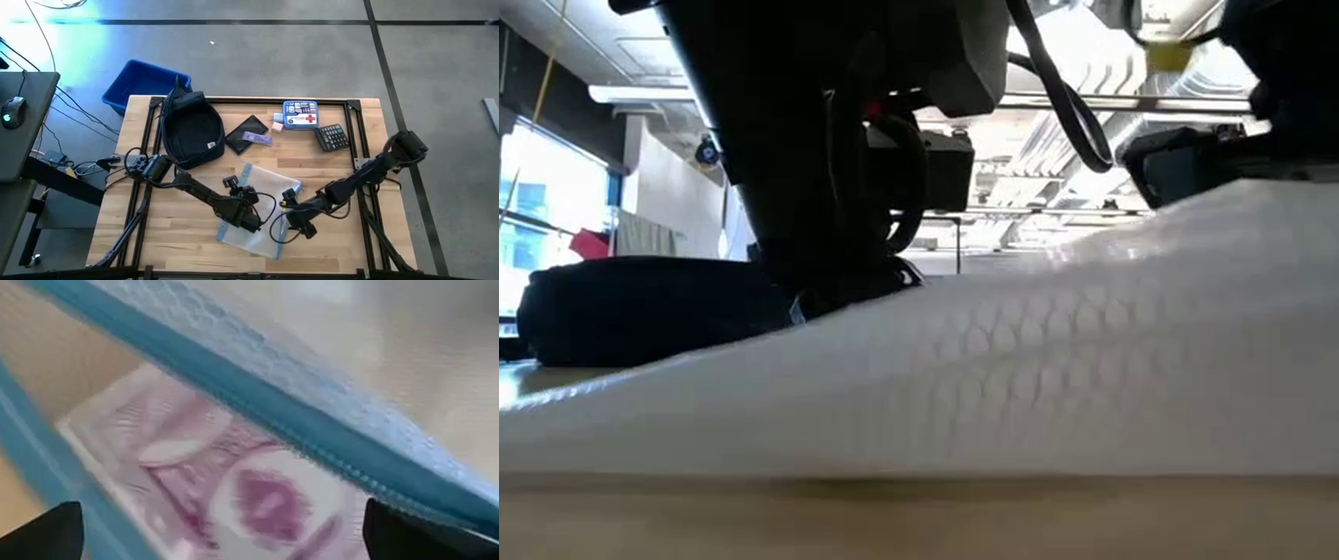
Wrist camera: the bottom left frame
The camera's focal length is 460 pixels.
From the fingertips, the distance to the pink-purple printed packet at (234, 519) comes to 4.0 cm.
